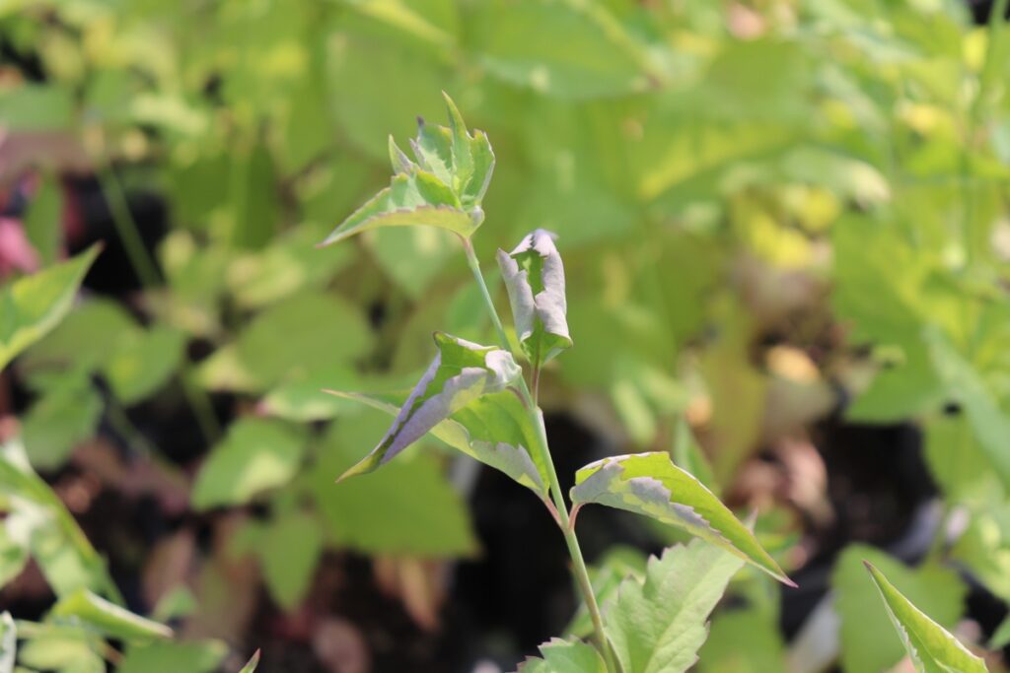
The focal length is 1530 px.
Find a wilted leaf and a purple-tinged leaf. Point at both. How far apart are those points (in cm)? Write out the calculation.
Wilted leaf: at (485, 435), depth ≈ 31.7 cm
Purple-tinged leaf: at (671, 503), depth ≈ 30.9 cm
Offset across the image ≈ 4.0 cm
Depth offset = 31.7 - 30.9 = 0.8 cm
Distance = √(offset across the image² + depth offset²) = √(4.0² + 0.8²) = 4.1 cm
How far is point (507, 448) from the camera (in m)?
0.315
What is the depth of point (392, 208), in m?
0.300
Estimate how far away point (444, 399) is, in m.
0.286
